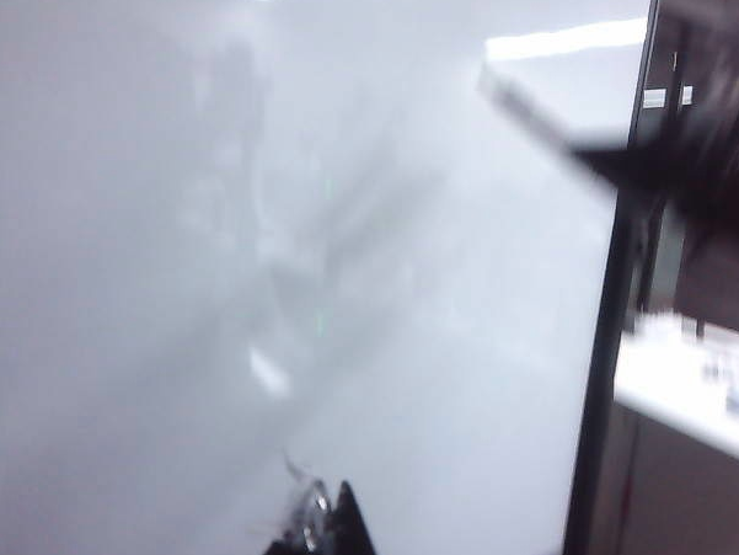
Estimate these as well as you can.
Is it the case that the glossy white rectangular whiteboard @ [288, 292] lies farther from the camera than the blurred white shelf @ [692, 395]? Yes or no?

no

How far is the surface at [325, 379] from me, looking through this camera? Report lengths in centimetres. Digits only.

52.9

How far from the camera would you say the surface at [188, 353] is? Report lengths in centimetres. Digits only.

46.4

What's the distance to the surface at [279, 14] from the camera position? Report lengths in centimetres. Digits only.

44.0

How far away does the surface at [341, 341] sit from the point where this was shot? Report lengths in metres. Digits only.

0.530

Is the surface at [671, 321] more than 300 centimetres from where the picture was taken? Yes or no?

no

